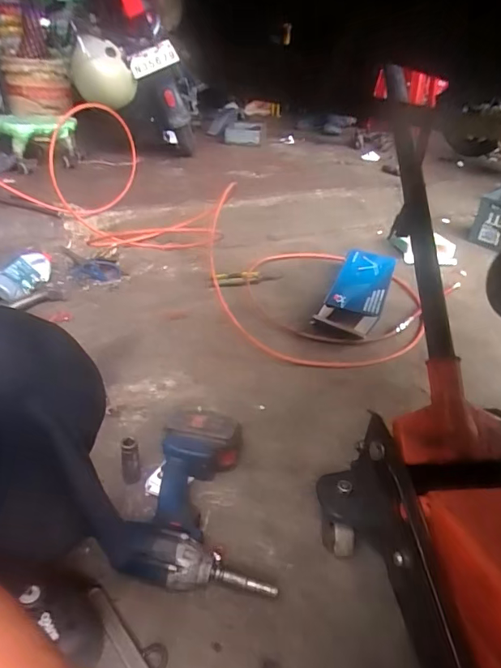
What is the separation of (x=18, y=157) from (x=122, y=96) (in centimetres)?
47.5

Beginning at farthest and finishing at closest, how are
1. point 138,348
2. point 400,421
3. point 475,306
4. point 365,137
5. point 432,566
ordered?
1. point 365,137
2. point 475,306
3. point 138,348
4. point 400,421
5. point 432,566

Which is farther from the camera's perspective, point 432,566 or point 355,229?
point 355,229

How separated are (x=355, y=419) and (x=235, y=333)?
1.111 ft

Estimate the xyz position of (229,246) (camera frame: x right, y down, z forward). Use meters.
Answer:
(-0.065, -0.262, 1.381)

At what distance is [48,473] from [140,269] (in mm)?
1029

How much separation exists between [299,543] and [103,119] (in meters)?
1.854

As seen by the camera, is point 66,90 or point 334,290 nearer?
point 334,290

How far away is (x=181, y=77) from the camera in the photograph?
2.086 m

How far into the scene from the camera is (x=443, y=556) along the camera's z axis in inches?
18.14

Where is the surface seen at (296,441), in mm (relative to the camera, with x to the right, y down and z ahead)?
(76, 178, 762)

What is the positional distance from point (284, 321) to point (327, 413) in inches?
11.29

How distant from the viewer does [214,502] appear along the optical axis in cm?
66.1

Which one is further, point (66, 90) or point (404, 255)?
point (66, 90)

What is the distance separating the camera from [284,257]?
1372 mm

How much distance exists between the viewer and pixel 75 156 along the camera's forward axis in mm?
1844

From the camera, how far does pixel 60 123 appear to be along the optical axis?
5.693 feet

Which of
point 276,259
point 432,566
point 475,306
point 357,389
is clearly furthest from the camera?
point 276,259

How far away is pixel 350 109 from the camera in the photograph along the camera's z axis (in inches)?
23.00

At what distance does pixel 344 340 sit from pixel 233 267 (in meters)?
0.526

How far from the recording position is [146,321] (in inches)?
41.83

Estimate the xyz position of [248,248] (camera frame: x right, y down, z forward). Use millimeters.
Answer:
(-6, -259, 1390)

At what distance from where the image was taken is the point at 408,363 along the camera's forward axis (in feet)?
3.168
